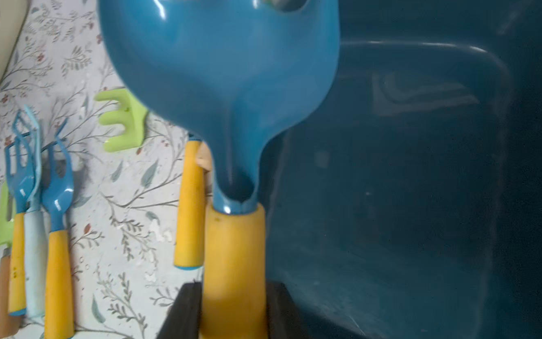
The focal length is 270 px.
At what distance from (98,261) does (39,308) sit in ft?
0.230

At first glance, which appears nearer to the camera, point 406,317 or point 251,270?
point 251,270

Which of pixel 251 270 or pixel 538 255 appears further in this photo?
pixel 538 255

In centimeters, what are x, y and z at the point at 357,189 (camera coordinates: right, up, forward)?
(5.9, -1.2, 20.4)

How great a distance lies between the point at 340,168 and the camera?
208 millimetres

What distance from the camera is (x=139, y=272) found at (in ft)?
0.841

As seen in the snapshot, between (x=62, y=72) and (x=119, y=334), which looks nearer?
(x=119, y=334)

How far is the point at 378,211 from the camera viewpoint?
0.200 m

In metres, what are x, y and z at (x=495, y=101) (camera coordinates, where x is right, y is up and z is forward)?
(0.134, 0.040, 0.184)

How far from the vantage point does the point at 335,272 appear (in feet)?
0.663

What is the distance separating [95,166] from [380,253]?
0.298 m

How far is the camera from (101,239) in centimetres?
27.6

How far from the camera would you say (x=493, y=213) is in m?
0.181

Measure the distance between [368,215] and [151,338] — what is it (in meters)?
0.211

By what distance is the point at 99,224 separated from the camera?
280 mm

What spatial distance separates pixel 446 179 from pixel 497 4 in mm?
95

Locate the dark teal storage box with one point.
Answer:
(437, 159)

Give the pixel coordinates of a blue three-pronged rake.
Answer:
[226, 53]

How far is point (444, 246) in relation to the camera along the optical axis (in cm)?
18.9
